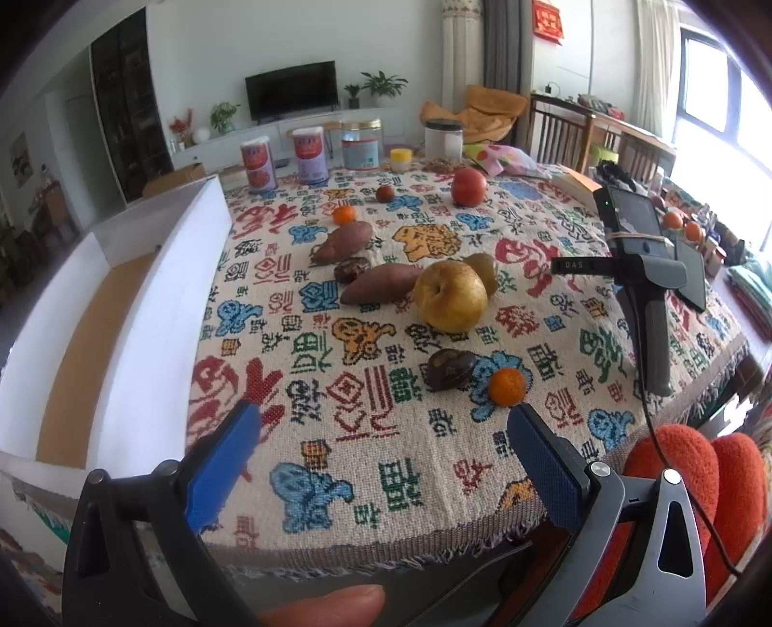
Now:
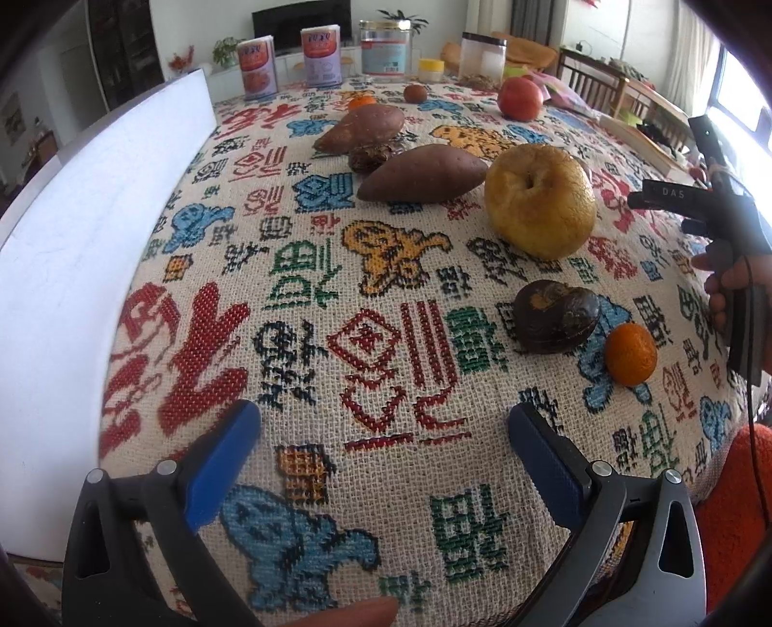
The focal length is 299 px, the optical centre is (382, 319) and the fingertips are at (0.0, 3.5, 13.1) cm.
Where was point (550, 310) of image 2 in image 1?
[440, 367]
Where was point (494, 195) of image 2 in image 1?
[418, 299]
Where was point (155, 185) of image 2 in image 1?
[199, 285]
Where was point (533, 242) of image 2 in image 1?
[441, 326]
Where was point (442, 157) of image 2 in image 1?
[389, 275]
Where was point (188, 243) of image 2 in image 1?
[234, 330]
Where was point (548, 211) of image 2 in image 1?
[445, 309]
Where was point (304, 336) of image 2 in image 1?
[314, 387]
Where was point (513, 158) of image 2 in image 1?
[428, 274]
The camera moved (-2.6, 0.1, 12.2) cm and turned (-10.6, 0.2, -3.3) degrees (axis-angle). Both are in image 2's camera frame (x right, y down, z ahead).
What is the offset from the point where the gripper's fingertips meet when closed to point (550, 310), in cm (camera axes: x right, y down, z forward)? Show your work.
Match in image 1: (440, 367)
Lens distortion: too large to triangulate
Depth by eye: about 11.1 cm
Right of the camera: about 7.0 cm
Down from the camera: about -0.4 cm
Offset = (right, down, depth) - fingertips = (7.0, -0.4, 11.1) - (0.0, 3.5, 13.1) = (7.0, -3.9, -2.0) cm
If I closed now, would that point be between the fingertips? no
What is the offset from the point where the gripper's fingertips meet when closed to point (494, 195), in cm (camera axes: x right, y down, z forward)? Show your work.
Match in image 1: (418, 299)
Lens distortion: too large to triangulate
Depth by eye: about 14.3 cm
Right of the camera: about 6.1 cm
Down from the camera: about -6.7 cm
Offset = (right, down, depth) - fingertips = (6.1, -6.7, 14.3) - (0.0, 3.5, 13.1) = (6.1, -10.2, 1.2) cm
If I closed now, would that point be between the fingertips? no
